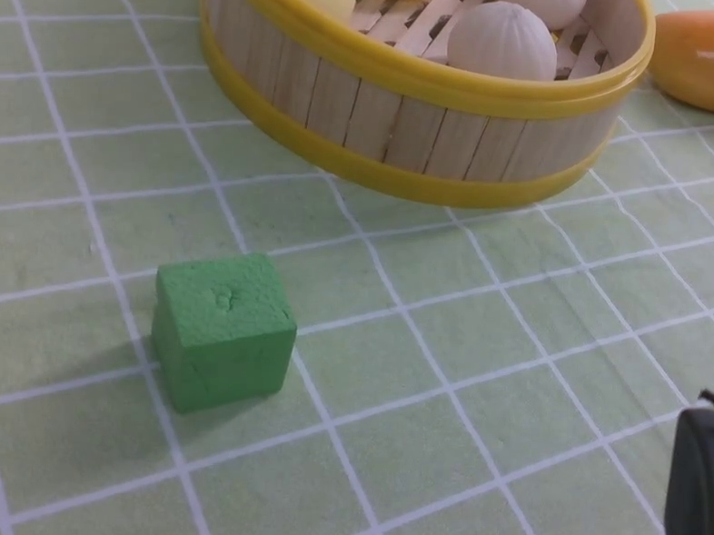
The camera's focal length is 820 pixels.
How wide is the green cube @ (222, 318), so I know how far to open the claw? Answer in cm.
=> 4.6 cm
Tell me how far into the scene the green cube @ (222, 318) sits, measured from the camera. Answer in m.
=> 0.248 m
